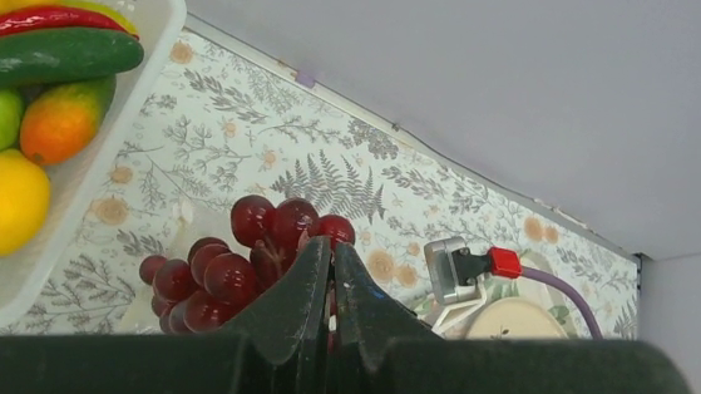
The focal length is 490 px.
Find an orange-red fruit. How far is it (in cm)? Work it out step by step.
Position in the image: (65, 119)
Edges: (26, 157), (106, 77)
Size in pixels = √((106 - 26)² + (157 - 77)²) = 113 px
Real size ≈ 10.2 cm
Depth = focal length × real size / size in pixels = 490 × 10.2 / 113 = 44.2 cm
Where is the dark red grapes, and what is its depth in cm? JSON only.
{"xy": [227, 264], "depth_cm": 19.1}
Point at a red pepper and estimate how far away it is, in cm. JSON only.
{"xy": [31, 18], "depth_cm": 41.4}
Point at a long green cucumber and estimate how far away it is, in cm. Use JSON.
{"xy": [40, 57], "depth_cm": 39.8}
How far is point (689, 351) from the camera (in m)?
0.778
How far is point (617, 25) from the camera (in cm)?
47.4
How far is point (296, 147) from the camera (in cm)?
61.2
